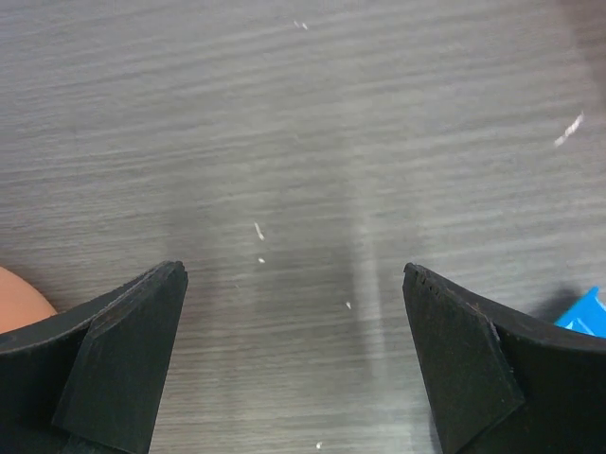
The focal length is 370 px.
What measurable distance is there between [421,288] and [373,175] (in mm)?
104

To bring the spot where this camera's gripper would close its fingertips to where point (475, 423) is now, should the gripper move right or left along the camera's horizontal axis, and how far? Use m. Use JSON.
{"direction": "right", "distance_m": 0.046}

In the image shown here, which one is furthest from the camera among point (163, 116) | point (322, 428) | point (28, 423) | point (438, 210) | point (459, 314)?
point (163, 116)

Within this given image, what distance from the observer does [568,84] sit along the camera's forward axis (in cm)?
21.8

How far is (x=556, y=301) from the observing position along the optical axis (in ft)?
0.62

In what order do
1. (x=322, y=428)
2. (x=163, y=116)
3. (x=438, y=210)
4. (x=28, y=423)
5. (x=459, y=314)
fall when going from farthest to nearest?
1. (x=163, y=116)
2. (x=438, y=210)
3. (x=322, y=428)
4. (x=459, y=314)
5. (x=28, y=423)

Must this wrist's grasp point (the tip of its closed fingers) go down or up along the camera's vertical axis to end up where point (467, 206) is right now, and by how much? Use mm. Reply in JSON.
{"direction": "up", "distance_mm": 31}

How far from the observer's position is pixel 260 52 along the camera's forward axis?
0.26 metres

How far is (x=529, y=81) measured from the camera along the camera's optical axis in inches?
8.74

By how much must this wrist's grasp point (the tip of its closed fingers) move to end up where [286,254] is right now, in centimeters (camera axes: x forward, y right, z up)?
(6.6, -0.7, 0.3)

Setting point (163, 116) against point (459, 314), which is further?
point (163, 116)

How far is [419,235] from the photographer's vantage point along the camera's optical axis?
207 millimetres

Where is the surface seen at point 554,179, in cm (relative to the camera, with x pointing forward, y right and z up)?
(20.5, 14.0, 2.8)

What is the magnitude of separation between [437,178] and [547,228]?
0.208ft

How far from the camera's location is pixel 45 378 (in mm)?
66

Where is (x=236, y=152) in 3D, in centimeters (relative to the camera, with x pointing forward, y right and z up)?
(23.7, -4.3, 4.9)

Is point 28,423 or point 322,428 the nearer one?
point 28,423

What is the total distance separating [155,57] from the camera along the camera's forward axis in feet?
0.88

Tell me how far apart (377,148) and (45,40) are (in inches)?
10.75

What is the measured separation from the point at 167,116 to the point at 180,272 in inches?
5.90

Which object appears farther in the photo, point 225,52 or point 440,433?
point 225,52

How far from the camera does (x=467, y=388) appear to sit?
0.314 feet

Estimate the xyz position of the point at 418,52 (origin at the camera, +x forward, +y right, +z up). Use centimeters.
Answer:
(23.8, 7.4, 11.4)

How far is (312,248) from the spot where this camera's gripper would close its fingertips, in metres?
0.07

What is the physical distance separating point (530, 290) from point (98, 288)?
0.25 metres

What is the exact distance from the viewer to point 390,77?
236 mm

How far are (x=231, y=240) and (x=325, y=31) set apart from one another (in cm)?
15.6
